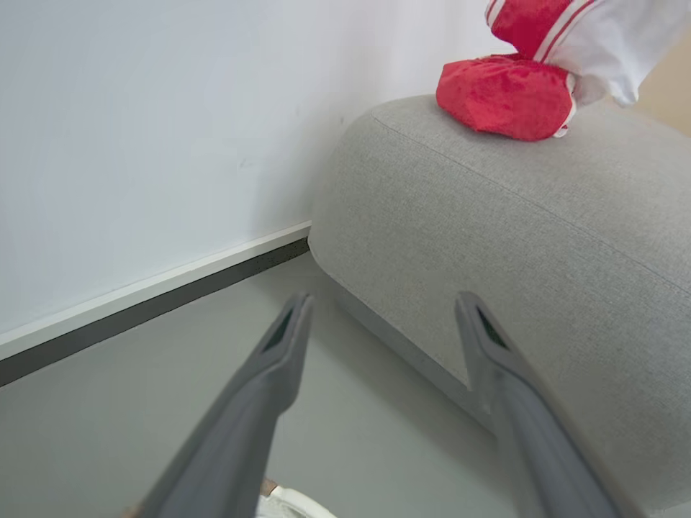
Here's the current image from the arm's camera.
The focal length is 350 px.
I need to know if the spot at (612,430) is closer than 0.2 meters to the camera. No.
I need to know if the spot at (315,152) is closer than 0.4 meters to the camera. No.
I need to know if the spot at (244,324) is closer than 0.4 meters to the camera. No.
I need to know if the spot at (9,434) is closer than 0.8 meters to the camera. Yes.
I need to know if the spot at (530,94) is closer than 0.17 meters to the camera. No.
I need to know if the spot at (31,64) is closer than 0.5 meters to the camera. Yes.
